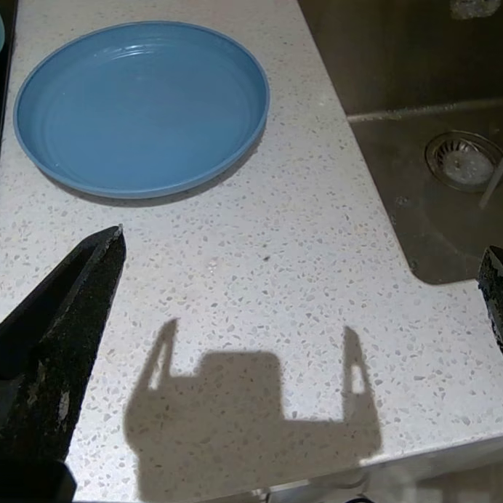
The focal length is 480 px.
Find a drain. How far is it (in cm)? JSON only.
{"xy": [461, 155], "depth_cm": 70.9}
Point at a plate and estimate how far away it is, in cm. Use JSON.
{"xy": [142, 107], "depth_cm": 40.2}
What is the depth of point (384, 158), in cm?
70.3
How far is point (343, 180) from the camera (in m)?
0.373
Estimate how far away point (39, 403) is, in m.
0.079
